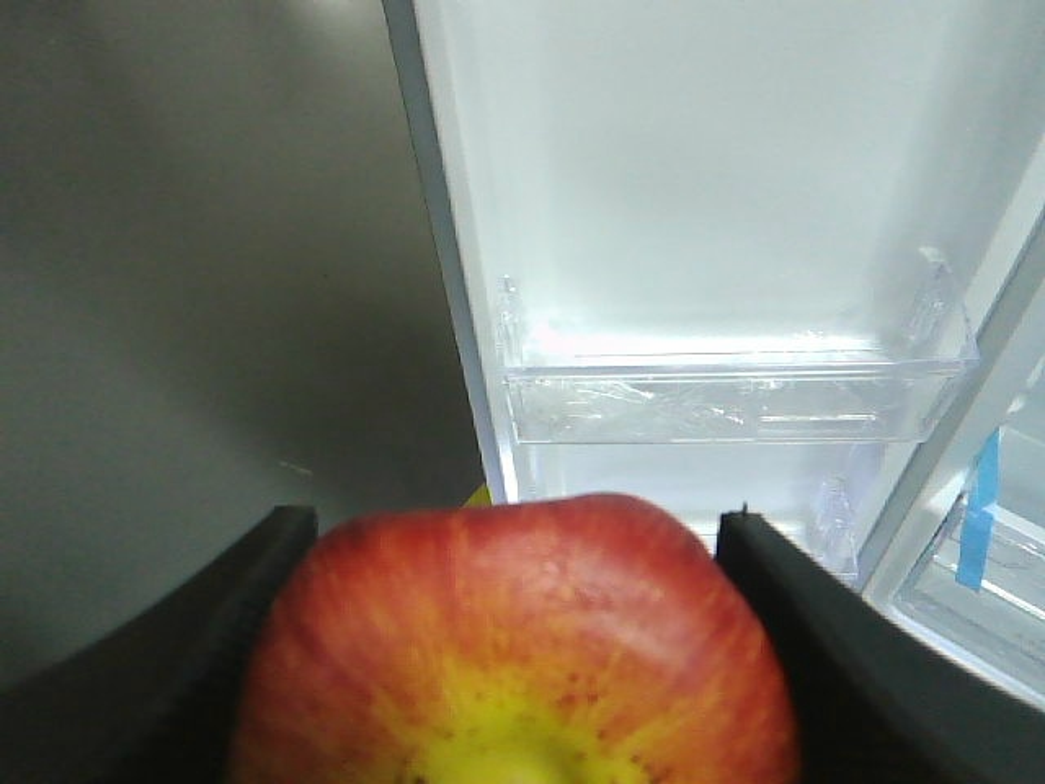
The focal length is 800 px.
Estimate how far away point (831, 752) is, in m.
0.084
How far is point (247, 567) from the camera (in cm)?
9.8
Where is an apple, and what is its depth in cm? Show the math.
Position in the image: (567, 641)
Endpoints: (258, 639), (768, 639)
Apparent span = 768 - 258 = 510 px
Real span ≈ 5.8 cm
Depth = focal length * real span / apparent span = 800 * 5.8 / 510 = 9.1 cm
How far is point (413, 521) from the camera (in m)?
0.098
